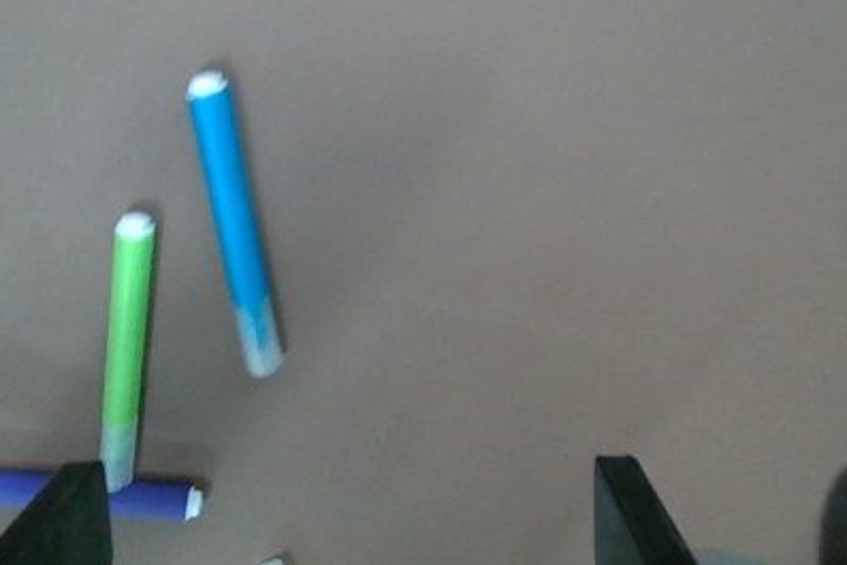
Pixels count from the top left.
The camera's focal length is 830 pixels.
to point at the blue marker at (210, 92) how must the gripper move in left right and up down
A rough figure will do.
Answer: You'd go 6 cm to the left and 7 cm up.
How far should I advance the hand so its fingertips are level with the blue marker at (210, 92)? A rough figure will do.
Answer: Looks like 16 cm.
